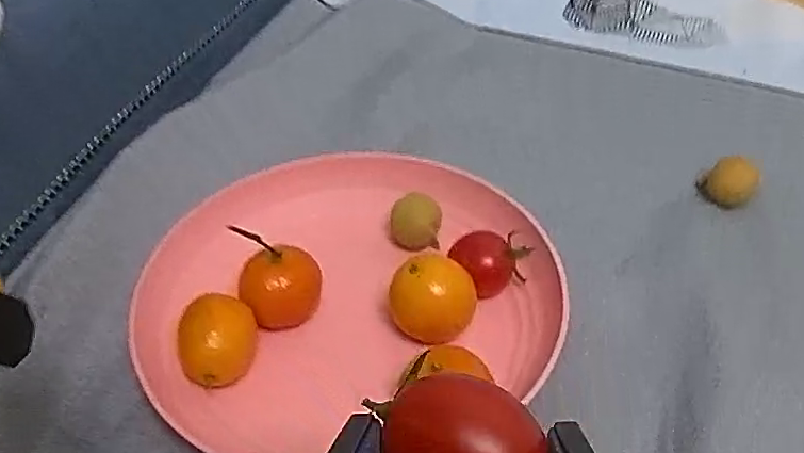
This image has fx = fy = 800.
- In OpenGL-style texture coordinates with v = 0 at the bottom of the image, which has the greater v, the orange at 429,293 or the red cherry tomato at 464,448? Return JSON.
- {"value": "the orange"}
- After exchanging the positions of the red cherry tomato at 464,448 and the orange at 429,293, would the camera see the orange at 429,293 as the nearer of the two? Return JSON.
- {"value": "yes"}
